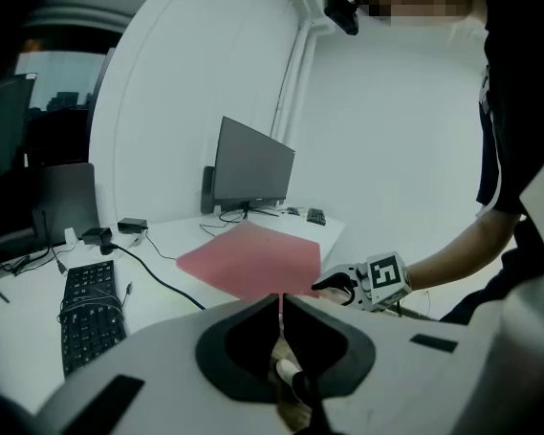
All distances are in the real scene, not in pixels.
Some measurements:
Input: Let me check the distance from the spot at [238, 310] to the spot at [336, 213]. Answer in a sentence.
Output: Measured point to point, the spot at [238, 310] and the spot at [336, 213] are 134.1 centimeters apart.
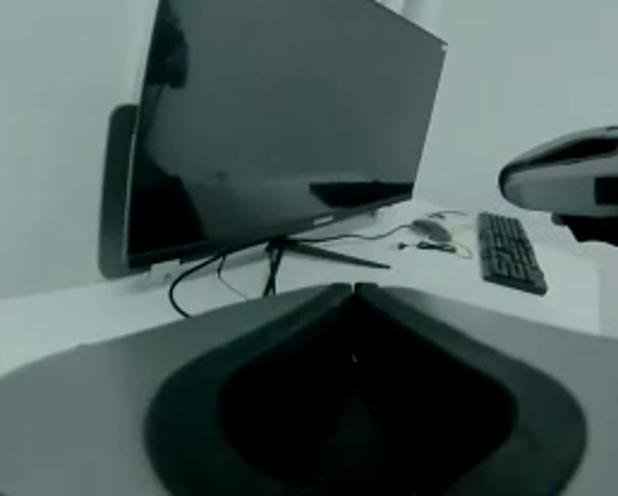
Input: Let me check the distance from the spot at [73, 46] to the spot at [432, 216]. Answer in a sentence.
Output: Measured point to point, the spot at [73, 46] and the spot at [432, 216] are 96.1 centimeters apart.
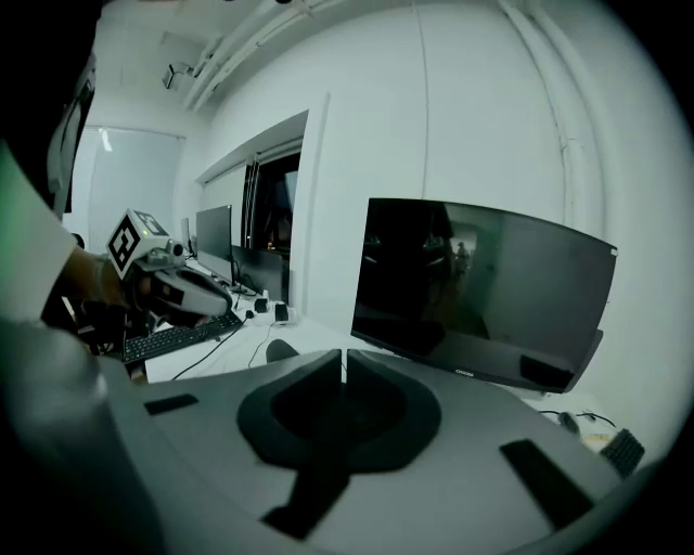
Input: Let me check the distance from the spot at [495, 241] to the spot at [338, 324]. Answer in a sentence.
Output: Measured point to point, the spot at [495, 241] and the spot at [338, 324] are 64.7 centimeters apart.
